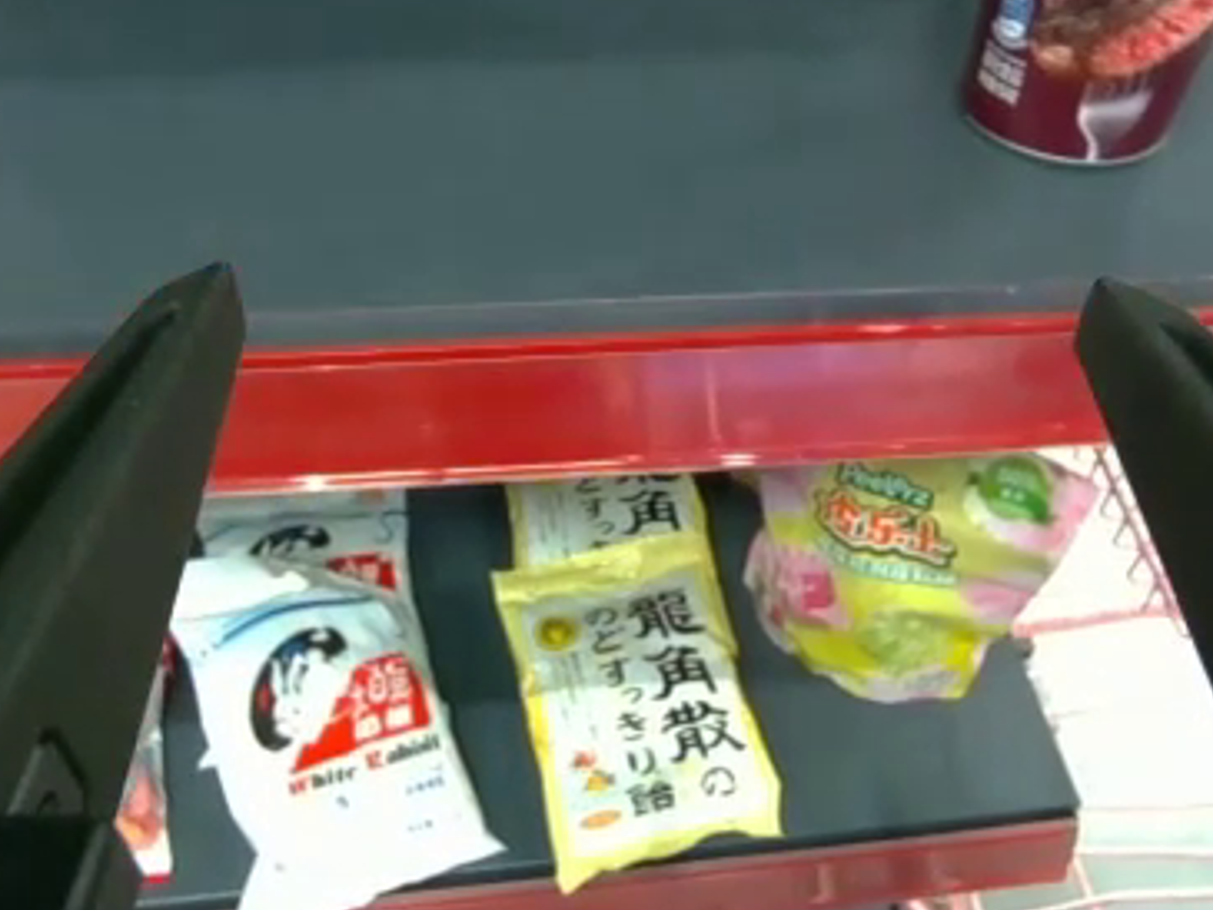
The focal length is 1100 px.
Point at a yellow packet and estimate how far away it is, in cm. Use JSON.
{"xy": [639, 705], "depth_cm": 61.4}
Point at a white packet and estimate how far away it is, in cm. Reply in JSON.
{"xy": [324, 735], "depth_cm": 57.8}
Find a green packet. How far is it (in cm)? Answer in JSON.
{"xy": [922, 556], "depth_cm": 57.1}
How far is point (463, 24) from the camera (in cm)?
38.8
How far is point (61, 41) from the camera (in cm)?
38.0
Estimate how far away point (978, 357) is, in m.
0.283
